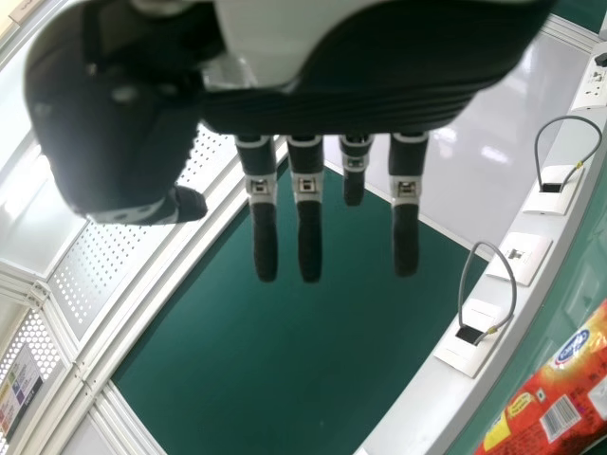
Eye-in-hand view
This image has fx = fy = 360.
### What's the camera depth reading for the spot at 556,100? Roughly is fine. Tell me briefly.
That's 628 millimetres.

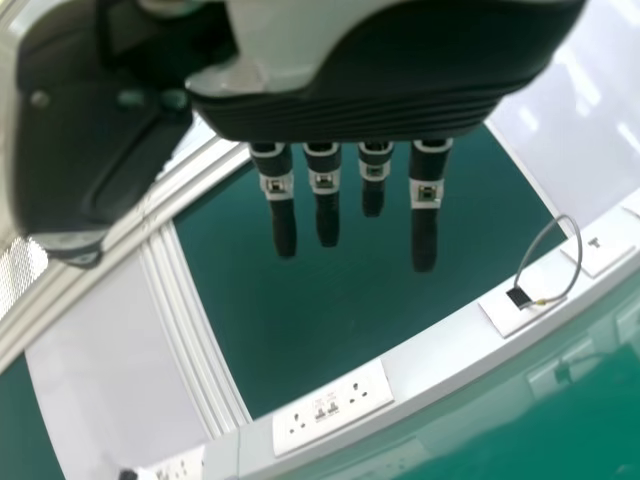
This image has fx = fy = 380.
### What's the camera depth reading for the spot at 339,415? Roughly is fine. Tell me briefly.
That's 520 millimetres.

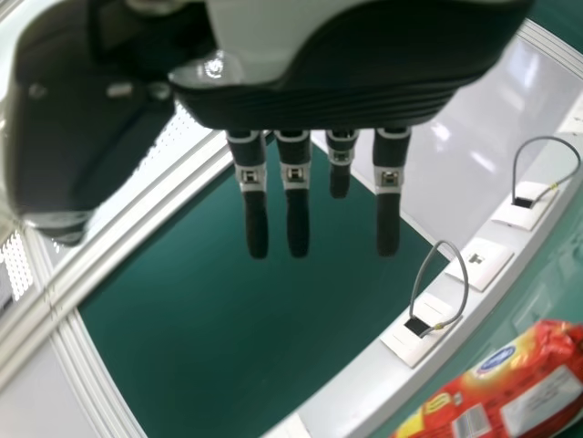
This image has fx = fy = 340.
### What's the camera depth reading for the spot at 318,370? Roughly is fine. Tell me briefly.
That's 546 millimetres.

